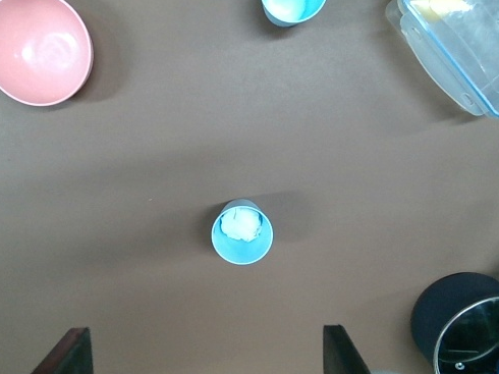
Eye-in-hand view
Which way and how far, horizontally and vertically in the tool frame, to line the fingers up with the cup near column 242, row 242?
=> right: 2.6 cm, down: 6.2 cm
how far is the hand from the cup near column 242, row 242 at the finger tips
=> 39.7 cm
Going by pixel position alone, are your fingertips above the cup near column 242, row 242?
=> no
